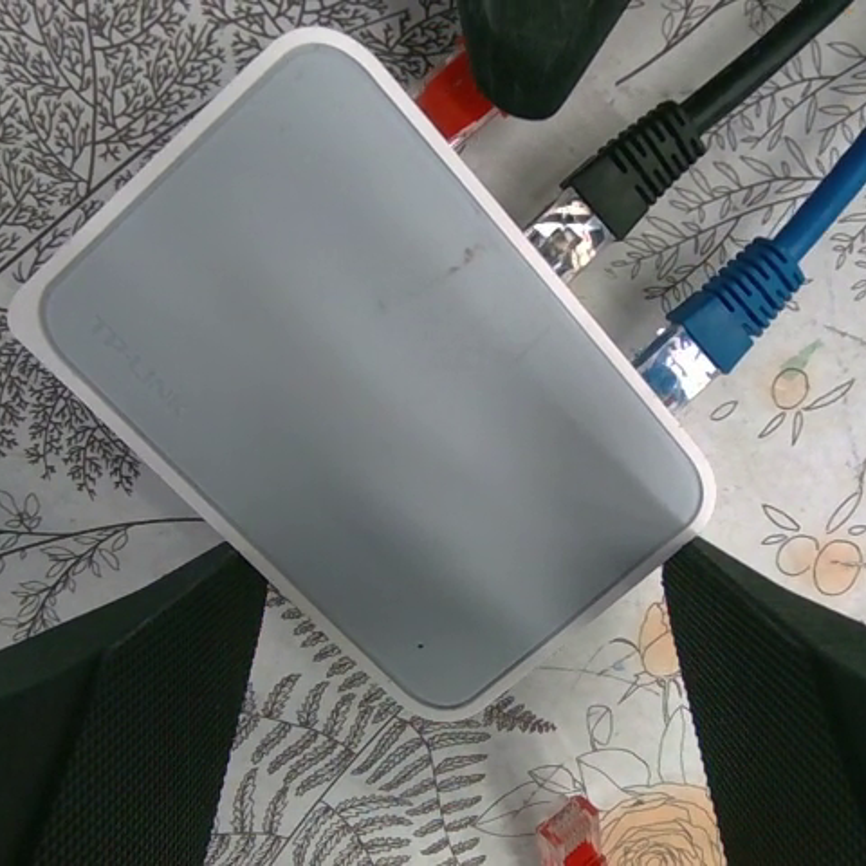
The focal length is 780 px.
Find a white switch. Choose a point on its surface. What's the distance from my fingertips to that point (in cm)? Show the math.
Where the fingertips would meet: at (468, 539), depth ≈ 14.9 cm
White switch: at (359, 361), depth ≈ 12.3 cm
Ahead = object depth - fingertip depth = 12.3 - 14.9 = -2.6 cm
Right of the fingertips ≈ -1.7 cm
Down from the fingertips ≈ -3.1 cm
Straight-line distance = √(ahead² + right² + down²) = √((-2.6)² + (-1.7)² + (-3.1)²) = 4.4 cm
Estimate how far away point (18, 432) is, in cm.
14.3
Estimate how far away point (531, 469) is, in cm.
12.9
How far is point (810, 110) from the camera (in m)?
0.148
